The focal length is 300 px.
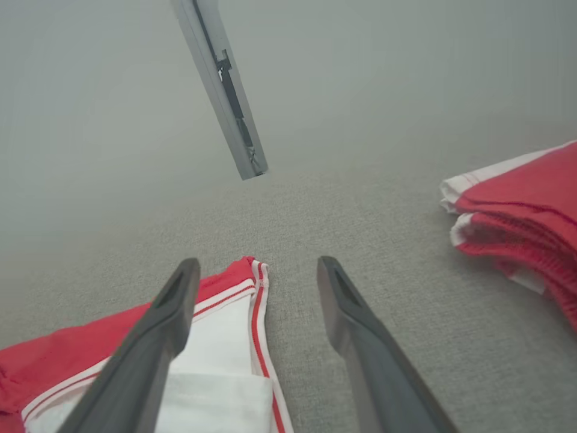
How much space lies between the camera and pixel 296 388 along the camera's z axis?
0.515 ft

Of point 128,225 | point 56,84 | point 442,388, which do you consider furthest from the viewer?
point 56,84

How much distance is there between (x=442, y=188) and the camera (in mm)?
230

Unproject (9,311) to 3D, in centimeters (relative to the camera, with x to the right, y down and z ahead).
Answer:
(-31.3, 10.6, 28.6)

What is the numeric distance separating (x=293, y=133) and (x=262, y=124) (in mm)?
72

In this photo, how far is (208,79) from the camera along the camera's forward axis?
60.4 centimetres

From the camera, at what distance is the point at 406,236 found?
23.2 cm

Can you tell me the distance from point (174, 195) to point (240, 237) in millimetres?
493

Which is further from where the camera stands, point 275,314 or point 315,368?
point 275,314

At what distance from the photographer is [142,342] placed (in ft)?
0.223

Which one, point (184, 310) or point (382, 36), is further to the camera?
point (382, 36)

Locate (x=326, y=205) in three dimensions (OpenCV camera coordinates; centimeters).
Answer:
(3.5, -1.0, 29.4)

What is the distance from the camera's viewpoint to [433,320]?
17.3 cm

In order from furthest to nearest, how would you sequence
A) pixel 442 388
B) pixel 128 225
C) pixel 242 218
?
1. pixel 128 225
2. pixel 242 218
3. pixel 442 388

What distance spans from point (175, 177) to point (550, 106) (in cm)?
84.2

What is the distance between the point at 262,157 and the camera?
69.7cm

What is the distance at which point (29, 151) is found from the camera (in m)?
0.611

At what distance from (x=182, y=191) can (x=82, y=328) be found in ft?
1.722

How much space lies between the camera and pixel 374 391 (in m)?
0.065

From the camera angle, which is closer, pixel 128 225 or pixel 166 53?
pixel 128 225

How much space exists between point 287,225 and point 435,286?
0.433 ft

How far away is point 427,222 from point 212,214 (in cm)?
21.9

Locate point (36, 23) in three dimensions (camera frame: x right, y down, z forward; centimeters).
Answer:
(-46.4, -36.0, 51.0)
